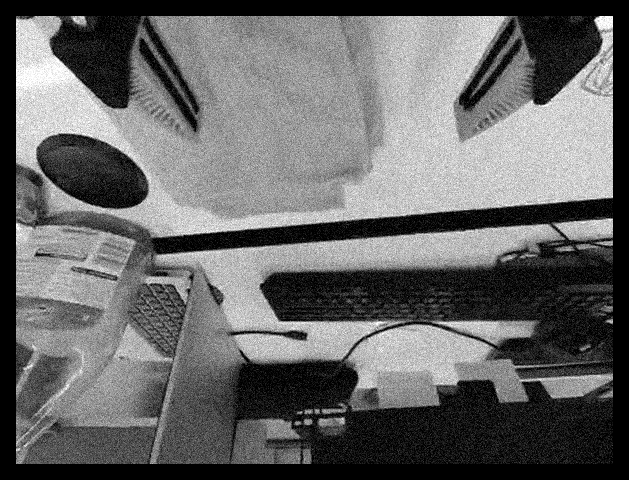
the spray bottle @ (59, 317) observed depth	28.5 centimeters
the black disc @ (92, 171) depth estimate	29.9 centimeters
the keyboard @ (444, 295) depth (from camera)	39.8 centimeters
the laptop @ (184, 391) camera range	36.1 centimeters
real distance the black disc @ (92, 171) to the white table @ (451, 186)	33.3 centimeters
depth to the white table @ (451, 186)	29.9 centimeters
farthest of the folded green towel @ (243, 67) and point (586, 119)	point (586, 119)
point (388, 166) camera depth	28.3 centimeters
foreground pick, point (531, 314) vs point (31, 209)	point (31, 209)
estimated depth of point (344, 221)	35.4 centimeters
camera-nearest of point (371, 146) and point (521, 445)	point (371, 146)
